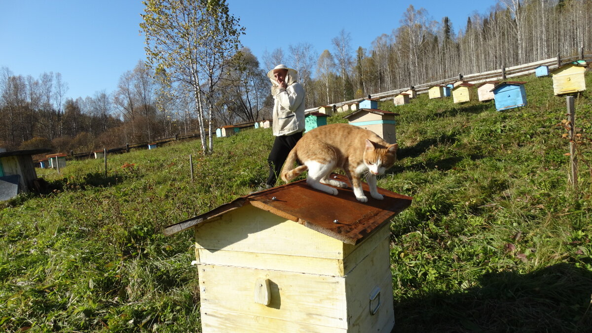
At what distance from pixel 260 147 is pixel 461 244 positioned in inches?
374

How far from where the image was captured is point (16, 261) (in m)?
4.62

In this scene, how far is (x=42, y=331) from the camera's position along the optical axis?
3189mm

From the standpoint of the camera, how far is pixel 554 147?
20.9 ft

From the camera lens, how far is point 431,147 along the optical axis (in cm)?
823

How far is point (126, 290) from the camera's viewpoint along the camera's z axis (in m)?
3.85

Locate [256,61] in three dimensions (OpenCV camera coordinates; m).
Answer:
(-5.86, -15.52, 46.03)

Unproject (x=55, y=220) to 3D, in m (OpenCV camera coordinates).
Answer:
(-4.77, 1.07, 6.16)

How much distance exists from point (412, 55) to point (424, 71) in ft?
11.7

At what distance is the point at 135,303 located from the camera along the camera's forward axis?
3.59m

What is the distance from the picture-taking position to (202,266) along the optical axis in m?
2.14

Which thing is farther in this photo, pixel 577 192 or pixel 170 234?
pixel 577 192

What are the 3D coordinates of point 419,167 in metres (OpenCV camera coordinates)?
(2.76, 0.03, 7.00)

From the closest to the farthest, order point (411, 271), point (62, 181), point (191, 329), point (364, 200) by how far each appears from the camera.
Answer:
point (364, 200) < point (191, 329) < point (411, 271) < point (62, 181)

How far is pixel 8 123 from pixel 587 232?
194ft

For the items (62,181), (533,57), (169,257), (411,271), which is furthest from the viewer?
(533,57)

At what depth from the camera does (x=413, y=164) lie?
7305 mm

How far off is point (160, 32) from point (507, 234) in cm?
1616

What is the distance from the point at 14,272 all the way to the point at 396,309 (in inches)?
204

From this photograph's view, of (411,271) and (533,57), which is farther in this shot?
(533,57)

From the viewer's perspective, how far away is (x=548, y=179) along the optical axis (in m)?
4.86

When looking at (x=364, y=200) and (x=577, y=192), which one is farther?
(x=577, y=192)

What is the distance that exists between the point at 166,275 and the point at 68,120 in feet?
206
